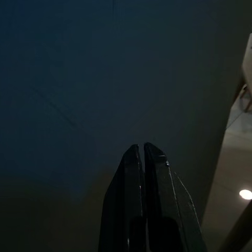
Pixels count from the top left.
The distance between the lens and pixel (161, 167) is 3.3 in.
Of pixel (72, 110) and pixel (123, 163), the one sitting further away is pixel (72, 110).
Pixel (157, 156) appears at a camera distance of 3.6 in.
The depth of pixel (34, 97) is 3.9 in.
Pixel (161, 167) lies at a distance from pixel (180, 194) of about 0.5 in.
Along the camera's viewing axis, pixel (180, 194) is 3.0 in out.
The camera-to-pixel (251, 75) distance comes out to 21.5 in.
